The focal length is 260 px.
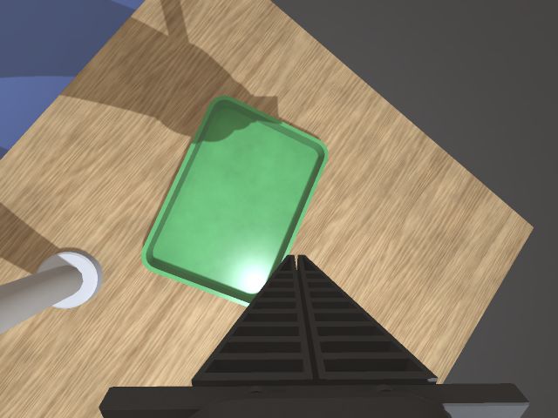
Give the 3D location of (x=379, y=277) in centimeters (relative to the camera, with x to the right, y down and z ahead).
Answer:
(20.2, 13.7, 51.2)

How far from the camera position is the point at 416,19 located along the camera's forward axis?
1.266 meters

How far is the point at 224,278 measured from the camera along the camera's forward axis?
0.461 metres

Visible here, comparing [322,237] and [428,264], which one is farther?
[428,264]

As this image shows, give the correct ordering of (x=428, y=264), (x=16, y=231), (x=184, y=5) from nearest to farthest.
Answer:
(x=16, y=231), (x=184, y=5), (x=428, y=264)

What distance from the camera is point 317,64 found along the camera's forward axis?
50.1 cm

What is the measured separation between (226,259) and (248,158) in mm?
191

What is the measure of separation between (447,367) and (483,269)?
21.9cm

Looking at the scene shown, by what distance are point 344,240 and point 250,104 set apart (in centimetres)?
31.6

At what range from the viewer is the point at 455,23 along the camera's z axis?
1.301m

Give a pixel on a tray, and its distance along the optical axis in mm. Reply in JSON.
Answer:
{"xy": [235, 202], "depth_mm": 467}

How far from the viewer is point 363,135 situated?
51.3cm

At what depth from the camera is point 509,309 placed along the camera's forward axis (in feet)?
4.317

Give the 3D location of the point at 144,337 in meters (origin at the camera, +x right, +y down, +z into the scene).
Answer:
(-0.232, 0.222, 0.440)

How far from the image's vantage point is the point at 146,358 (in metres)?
0.440

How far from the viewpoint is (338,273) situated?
0.498 m

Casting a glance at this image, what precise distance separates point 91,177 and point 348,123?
47.5 cm
